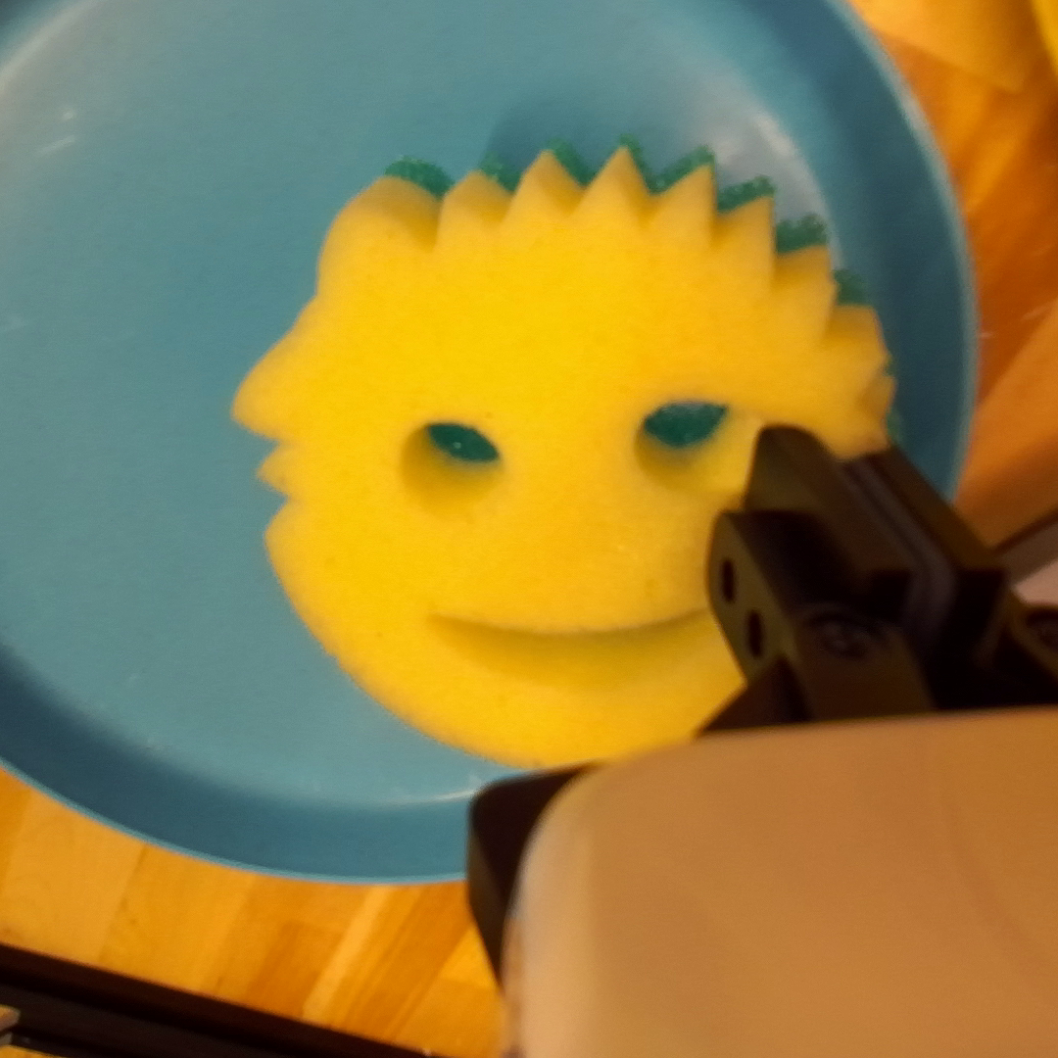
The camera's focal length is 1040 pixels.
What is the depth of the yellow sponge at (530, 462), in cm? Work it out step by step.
True size ≈ 9.8 cm
Edges: (385, 705), (709, 166)
Size in the image = √((709 - 385)² + (705 - 166)²) = 629 px
Distance from the camera = focal length · true size / size in the image = 1040 · 9.8 / 629 = 16.2 cm
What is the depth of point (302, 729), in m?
0.287
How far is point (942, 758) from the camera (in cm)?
7.6
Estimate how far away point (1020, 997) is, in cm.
6.0
